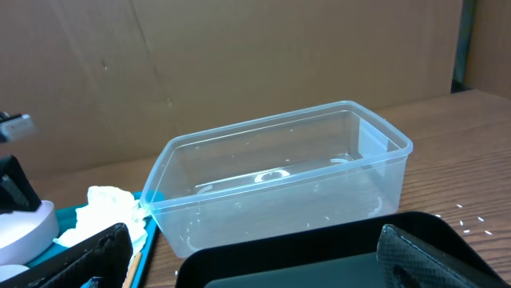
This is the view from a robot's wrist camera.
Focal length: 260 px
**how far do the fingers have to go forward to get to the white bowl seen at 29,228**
8.3 in or so.

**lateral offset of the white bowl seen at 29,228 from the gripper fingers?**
Approximately 12.7 in to the left.

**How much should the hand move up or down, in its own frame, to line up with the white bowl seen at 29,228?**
Move 7.6 in down.

